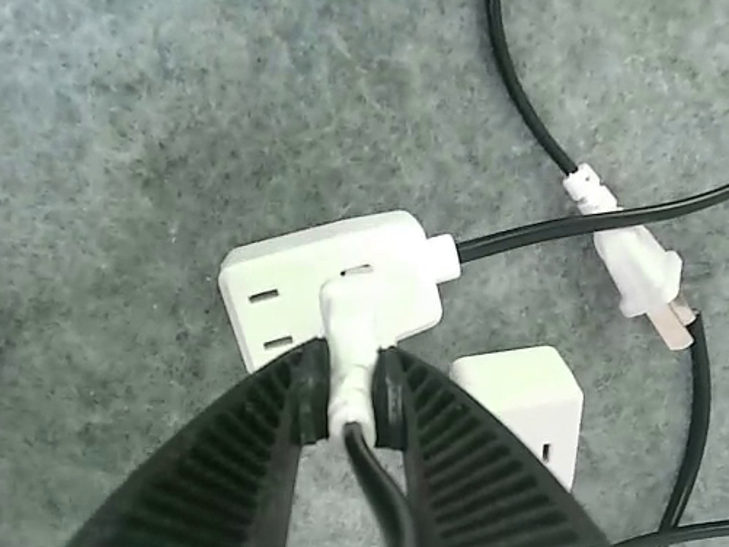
depth of pixel (153,297)
[A] 8.9 cm
[B] 17.2 cm
-> [B] 17.2 cm
In this image, is pixel (28,322) over 20 cm away from the camera?
[A] No
[B] Yes
-> [A] No
What depth would a depth sensor at the camera report for the white socket block at (274,285)?
[A] 15.4 cm
[B] 28.2 cm
[C] 51.7 cm
[D] 94.6 cm
-> [A] 15.4 cm
What distance separates pixel (153,297) from pixel (367,40)?
[A] 12.0 cm
[B] 16.9 cm
[C] 8.5 cm
-> [C] 8.5 cm
the depth at pixel (367,40)?
[A] 16.0 cm
[B] 7.0 cm
[C] 4.6 cm
[D] 10.6 cm
-> [A] 16.0 cm
How much is the distance from pixel (622,458) to the white socket block at (274,285)?
[A] 12.5 cm
[B] 7.1 cm
-> [A] 12.5 cm
